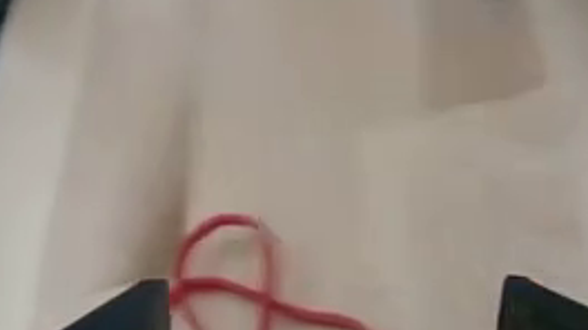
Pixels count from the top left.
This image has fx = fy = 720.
**Question:** What's the length of the vector from the surface at column 528, row 25 to the surface at column 402, row 308? Answer in a sentence.
**Answer:** I'd say 8.0 centimetres.

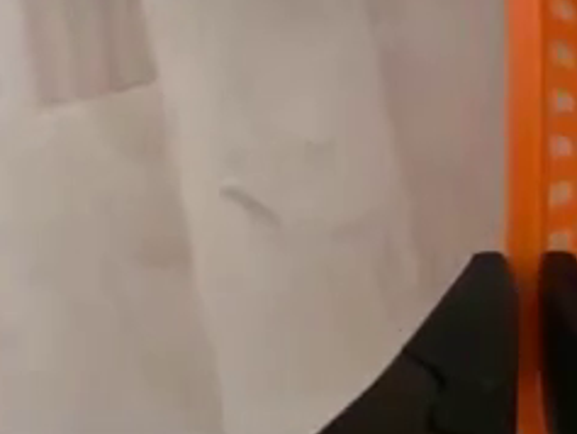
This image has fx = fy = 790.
**Question:** What's the length of the vector from the surface at column 471, row 186 to the surface at column 152, row 159? Answer in a sentence.
**Answer:** I'd say 6.7 centimetres.

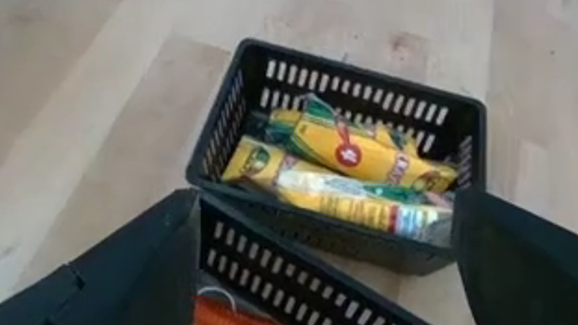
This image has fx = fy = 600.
**Question:** What's the length of the vector from the surface at column 329, row 216 to the surface at column 577, row 294? Answer in a sentence.
**Answer:** I'd say 24.1 centimetres.

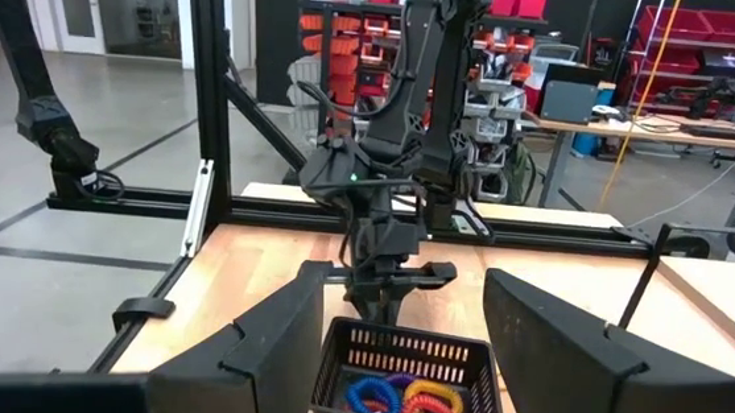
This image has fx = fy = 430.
**Question:** What's the length of the vector from the surface at column 193, row 23 to the surface at column 58, row 123? Answer in a sentence.
**Answer:** I'd say 27.6 centimetres.

